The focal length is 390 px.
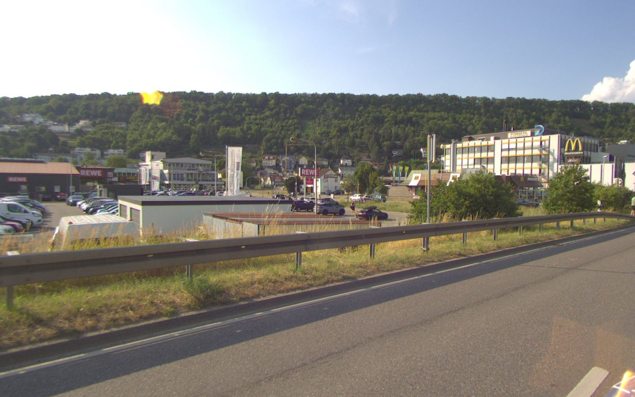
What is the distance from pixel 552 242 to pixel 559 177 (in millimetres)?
21862

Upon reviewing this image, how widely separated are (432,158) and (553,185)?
86.9 feet

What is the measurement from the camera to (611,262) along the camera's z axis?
28.9ft

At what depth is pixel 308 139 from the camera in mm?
20852

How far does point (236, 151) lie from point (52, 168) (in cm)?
6720

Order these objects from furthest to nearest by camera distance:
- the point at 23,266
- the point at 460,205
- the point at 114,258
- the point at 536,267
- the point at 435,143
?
1. the point at 460,205
2. the point at 435,143
3. the point at 536,267
4. the point at 114,258
5. the point at 23,266

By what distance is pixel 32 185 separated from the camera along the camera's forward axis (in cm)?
7371

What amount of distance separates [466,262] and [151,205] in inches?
619

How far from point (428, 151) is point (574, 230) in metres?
9.86

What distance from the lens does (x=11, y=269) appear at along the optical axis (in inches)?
153

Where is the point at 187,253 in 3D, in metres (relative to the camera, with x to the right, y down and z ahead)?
(-1.72, 0.69, 5.09)

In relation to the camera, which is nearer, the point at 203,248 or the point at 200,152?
the point at 203,248

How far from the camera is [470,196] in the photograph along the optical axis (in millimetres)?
16516

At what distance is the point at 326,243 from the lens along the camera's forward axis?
670cm

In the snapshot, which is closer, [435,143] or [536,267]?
[536,267]

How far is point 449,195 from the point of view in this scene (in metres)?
17.4

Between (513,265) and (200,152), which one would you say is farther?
(200,152)

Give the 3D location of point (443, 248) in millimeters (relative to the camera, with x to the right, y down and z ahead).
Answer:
(3111, 1199, 9577)

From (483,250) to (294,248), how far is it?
5822 millimetres

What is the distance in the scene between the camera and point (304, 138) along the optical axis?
20.9 meters

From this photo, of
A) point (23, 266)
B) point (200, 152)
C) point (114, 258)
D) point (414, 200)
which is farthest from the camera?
point (200, 152)

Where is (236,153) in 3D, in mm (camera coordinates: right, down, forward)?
(-6865, -3627, 32438)

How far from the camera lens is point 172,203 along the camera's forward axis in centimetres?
1980
